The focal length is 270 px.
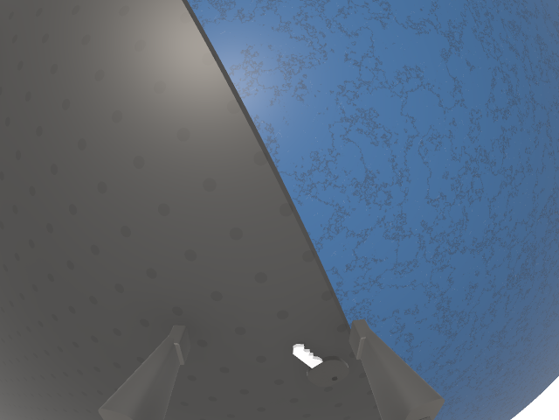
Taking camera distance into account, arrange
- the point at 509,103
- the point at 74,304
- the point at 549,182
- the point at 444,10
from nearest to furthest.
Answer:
the point at 74,304, the point at 444,10, the point at 509,103, the point at 549,182

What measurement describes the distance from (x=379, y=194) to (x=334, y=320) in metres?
0.912

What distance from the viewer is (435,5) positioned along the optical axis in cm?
77.5

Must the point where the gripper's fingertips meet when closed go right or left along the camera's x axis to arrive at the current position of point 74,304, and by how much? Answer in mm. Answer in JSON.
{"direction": "left", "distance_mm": 116}

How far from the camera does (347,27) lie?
0.802m

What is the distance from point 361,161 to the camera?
92.7 cm

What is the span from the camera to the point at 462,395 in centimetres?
139.7

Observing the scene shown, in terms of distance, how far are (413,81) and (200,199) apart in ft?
3.457

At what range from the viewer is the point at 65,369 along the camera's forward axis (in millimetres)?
134

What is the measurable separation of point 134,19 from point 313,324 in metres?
0.170

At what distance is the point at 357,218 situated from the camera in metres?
0.979

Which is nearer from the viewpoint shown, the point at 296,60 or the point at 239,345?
the point at 239,345

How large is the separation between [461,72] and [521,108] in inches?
18.34

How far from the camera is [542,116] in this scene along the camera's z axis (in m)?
0.910

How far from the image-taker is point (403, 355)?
46.78 inches

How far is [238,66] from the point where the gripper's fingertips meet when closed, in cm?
90.5

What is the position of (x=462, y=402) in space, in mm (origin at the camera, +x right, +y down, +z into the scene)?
(1549, 1573, 1437)

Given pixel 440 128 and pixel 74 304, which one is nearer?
pixel 74 304

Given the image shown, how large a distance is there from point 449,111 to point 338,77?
1.624ft

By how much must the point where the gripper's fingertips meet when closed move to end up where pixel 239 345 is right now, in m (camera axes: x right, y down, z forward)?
(-0.016, 0.009, 0.007)

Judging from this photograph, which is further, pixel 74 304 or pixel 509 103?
pixel 509 103

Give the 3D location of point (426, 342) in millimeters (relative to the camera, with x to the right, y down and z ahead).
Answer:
(809, 710, 1179)

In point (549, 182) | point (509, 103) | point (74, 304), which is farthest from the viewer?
point (549, 182)

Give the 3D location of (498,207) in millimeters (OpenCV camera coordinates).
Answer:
(1082, -11, 1013)

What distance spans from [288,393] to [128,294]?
0.113 metres

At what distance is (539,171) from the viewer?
3.229 ft
